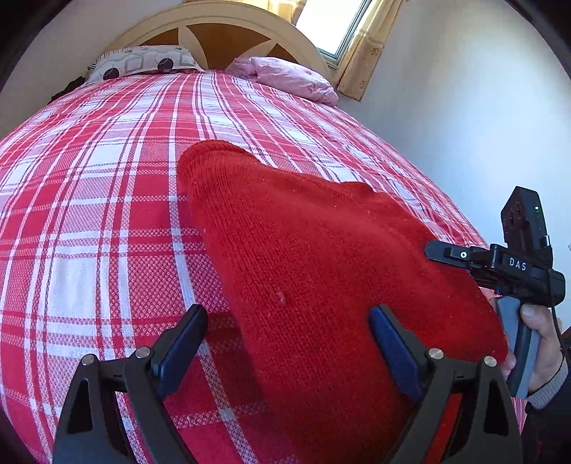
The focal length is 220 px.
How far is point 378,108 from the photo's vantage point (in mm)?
1565

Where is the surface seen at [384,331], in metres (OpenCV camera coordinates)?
(0.045, 0.040, 0.090)

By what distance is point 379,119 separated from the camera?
1651mm

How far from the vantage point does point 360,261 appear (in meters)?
0.119

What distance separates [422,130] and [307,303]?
1.880 meters

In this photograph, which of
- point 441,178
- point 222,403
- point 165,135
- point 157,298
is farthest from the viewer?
point 441,178

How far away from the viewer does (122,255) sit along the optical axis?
0.112 m

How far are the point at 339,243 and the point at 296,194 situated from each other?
4.7cm

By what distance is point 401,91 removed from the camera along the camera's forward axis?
1.411 meters

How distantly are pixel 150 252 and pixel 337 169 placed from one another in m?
0.297

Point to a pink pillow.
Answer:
(293, 78)

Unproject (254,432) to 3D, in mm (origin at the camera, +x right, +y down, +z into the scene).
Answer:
(-16, 91, 78)

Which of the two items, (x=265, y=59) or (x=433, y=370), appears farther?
(x=265, y=59)

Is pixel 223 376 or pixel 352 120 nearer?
pixel 223 376

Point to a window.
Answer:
[331,25]

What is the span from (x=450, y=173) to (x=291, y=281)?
5.448 ft

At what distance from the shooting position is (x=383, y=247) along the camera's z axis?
13.5 cm

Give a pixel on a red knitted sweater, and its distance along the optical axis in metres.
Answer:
(314, 257), 0.107 metres

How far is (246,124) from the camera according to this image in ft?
1.133

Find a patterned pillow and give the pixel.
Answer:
[142, 62]

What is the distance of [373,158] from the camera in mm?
491
